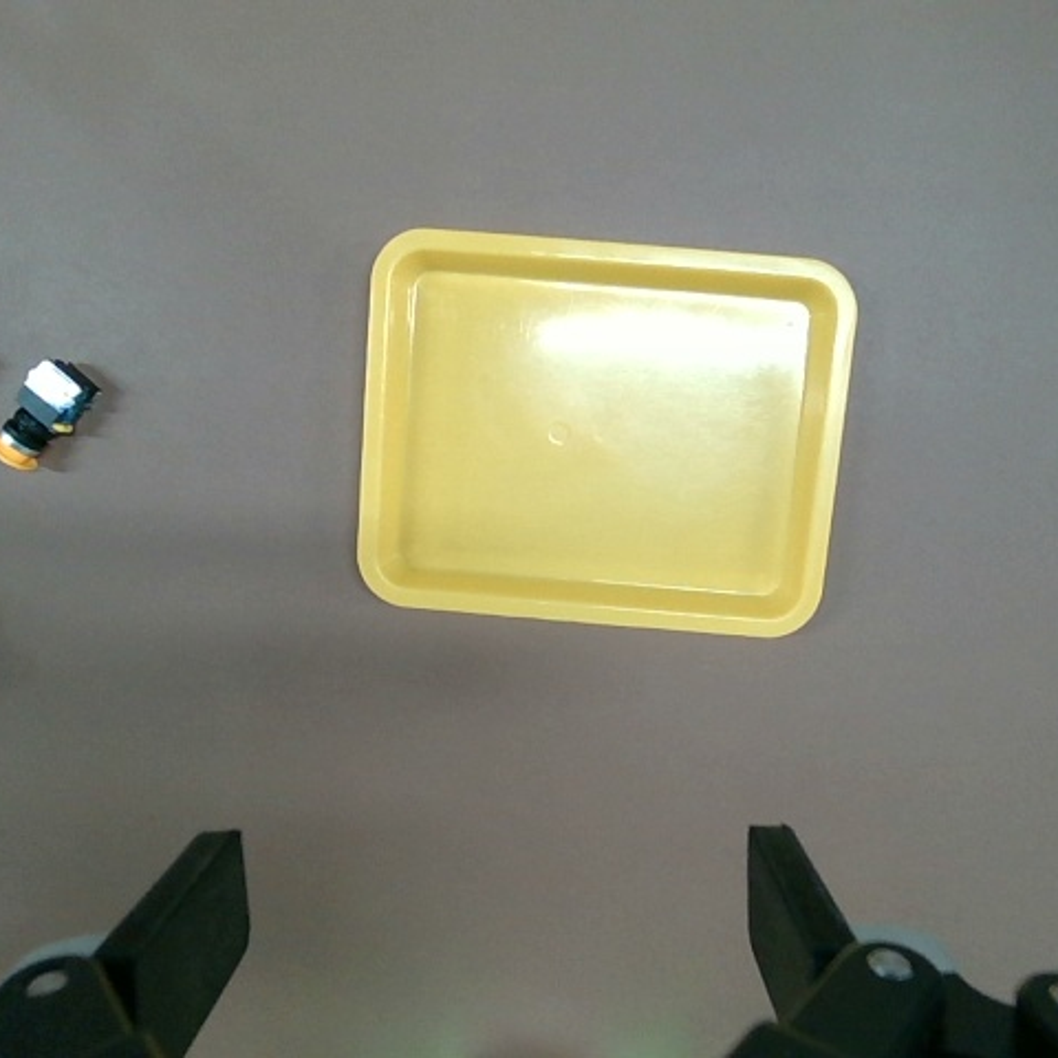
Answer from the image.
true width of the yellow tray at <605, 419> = 0.329 m
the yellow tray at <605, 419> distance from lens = 0.619 m
